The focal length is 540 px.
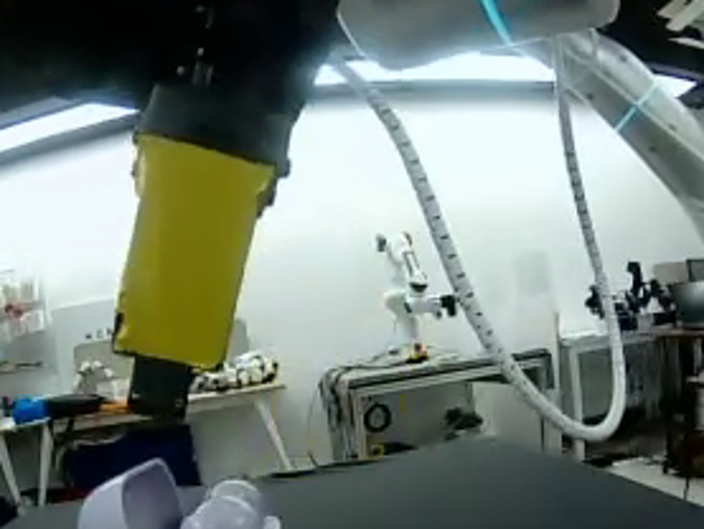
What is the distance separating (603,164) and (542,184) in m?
0.61

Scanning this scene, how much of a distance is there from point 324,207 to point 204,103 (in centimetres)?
318.1

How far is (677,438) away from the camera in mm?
2567

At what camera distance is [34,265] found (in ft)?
9.69

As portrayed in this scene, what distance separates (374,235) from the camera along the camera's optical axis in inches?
128.10

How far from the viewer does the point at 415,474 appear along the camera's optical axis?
0.60 meters

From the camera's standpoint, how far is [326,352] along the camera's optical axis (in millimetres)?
3055

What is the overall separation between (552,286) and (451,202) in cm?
81.9

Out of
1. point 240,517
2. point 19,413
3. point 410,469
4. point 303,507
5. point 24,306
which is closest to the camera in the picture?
point 240,517

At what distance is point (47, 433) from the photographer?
2.23 metres

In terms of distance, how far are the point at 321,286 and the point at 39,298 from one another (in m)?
1.73

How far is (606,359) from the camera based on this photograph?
131.59 inches

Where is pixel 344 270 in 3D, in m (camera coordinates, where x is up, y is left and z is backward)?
(-0.037, 0.045, -3.186)

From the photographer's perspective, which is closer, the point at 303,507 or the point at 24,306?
the point at 303,507

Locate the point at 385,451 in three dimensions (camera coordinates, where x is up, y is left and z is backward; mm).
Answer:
(-947, -190, -2649)

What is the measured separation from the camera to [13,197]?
3.03 m

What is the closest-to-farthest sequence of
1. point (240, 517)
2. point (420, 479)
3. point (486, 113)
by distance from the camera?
point (240, 517)
point (420, 479)
point (486, 113)

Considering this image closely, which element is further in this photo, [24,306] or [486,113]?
[486,113]

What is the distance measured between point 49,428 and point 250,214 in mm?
2728

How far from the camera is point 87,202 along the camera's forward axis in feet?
10.15

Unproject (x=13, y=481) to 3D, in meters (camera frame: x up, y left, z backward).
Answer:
(-1.077, 1.728, -2.192)

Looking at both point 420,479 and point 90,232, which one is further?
point 90,232

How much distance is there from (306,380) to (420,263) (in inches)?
38.12
